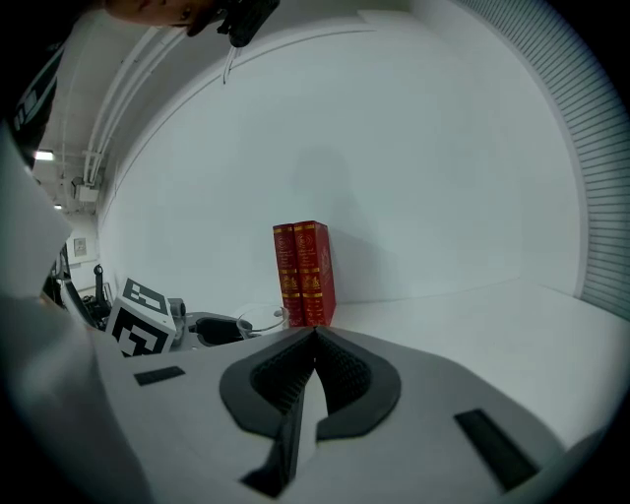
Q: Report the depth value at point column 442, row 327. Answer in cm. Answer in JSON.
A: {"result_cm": 26.2}
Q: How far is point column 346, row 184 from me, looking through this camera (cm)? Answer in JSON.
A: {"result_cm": 43.8}
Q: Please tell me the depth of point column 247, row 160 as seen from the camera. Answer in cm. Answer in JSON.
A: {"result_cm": 50.2}
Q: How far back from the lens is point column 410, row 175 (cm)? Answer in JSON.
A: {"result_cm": 38.9}
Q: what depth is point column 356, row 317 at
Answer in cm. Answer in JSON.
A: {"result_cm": 39.1}
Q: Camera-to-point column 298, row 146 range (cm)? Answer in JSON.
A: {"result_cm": 45.5}
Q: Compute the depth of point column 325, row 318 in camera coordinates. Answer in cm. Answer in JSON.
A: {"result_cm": 33.7}
